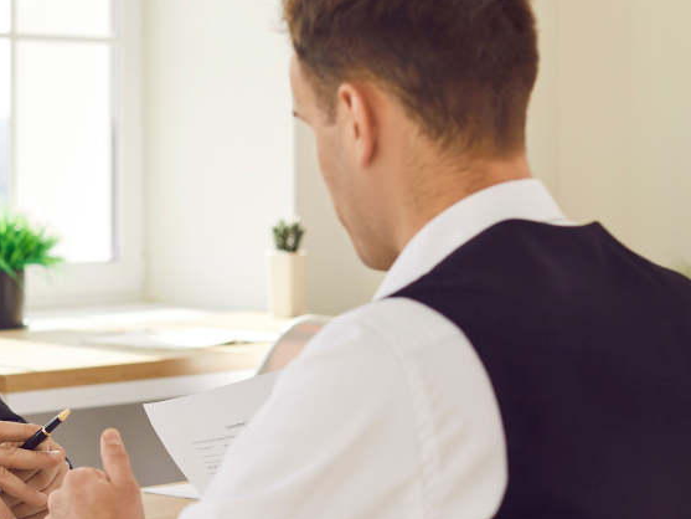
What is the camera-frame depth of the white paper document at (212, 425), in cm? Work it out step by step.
Edges: (144, 407), (280, 372)
Physical span across the view ≈ 12.9 cm
Apparent span = √((280 − 144)² + (407 − 372)²) = 140 px
Focal length ≈ 2660 px
Distance = focal length × physical span ÷ apparent span = 2660 × 12.9 ÷ 140 = 245.1 cm
